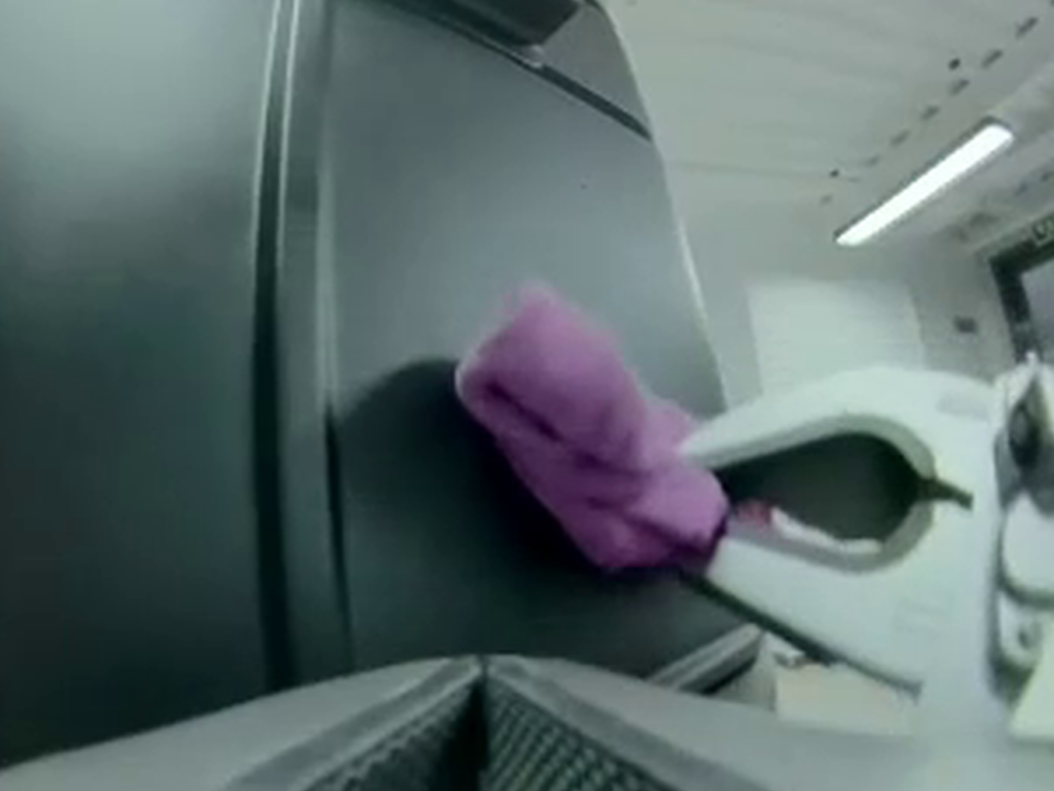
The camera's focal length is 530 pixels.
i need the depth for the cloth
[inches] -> 5.8 in
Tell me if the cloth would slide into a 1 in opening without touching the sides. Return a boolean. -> False
